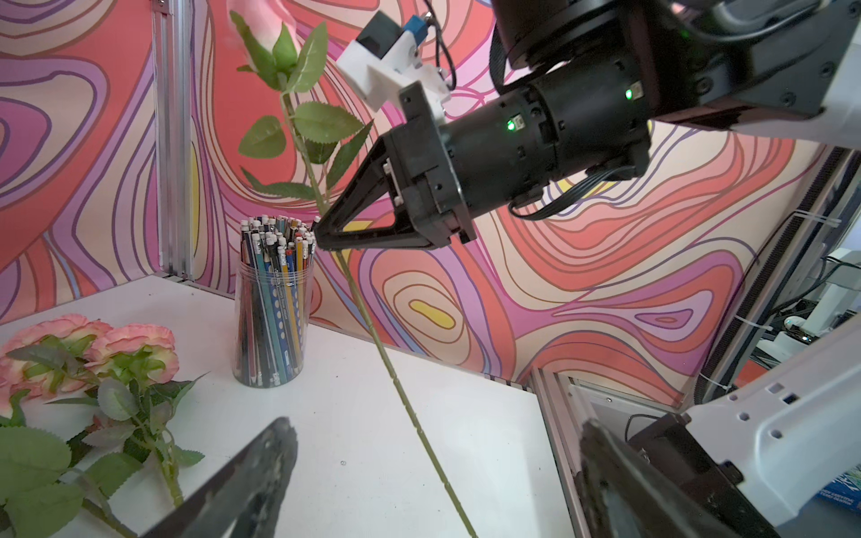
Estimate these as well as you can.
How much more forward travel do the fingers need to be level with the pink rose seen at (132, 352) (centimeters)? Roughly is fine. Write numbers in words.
Eighteen centimetres
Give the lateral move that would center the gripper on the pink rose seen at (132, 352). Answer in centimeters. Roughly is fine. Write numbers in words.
Thirty-one centimetres left
